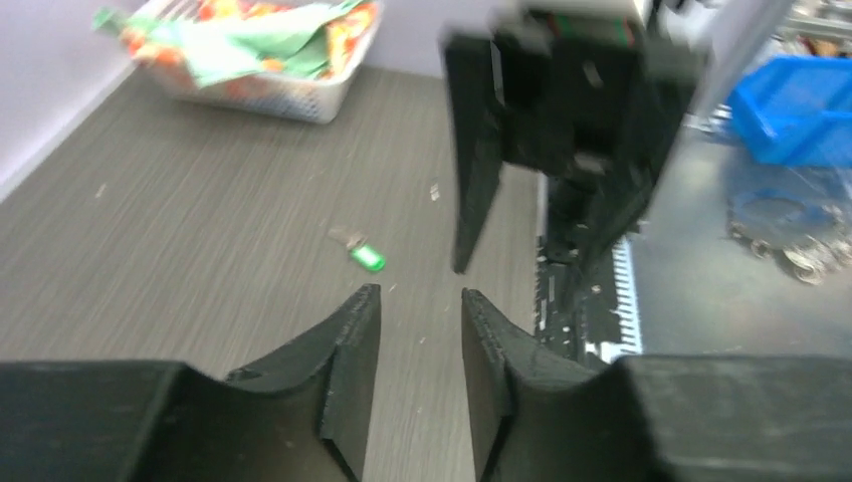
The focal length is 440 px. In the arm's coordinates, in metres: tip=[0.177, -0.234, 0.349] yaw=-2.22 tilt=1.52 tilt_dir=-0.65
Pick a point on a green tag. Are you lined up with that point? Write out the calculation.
Green tag: pixel (364, 256)
Where the gripper would land, going straight down: (404, 473)
Gap right in the image ≈ -0.059 m
Gap up in the image ≈ 0.244 m
Image right, in the arm's axes = (cos(yaw), sin(yaw)) = (cos(-2.22), sin(-2.22)) = (-0.605, -0.797)
Image up, in the arm's axes = (-sin(yaw), cos(yaw)) = (0.797, -0.605)
Move = gap right * image right + gap up * image up = -0.059 * (-0.605, -0.797) + 0.244 * (0.797, -0.605) = (0.230, -0.101) m
Goal = tip + move = (0.177, -0.234) + (0.230, -0.101) = (0.407, -0.335) m
Distance to move = sqrt(0.230^2 + (-0.101)^2) = 0.251 m
Lined up (within 0.02 m)? 0.251 >= 0.02, so no
